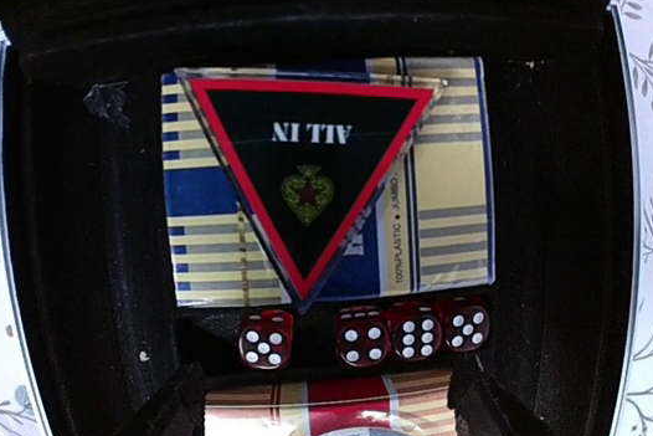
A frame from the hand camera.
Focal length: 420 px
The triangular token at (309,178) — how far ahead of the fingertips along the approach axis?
1 inch
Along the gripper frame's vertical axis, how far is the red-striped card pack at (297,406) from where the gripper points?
2.2 centimetres down
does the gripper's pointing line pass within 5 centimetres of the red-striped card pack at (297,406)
Yes
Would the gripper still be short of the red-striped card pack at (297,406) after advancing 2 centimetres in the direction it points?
No
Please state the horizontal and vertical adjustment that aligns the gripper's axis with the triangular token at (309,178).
0.5 centimetres left; 4.3 centimetres up
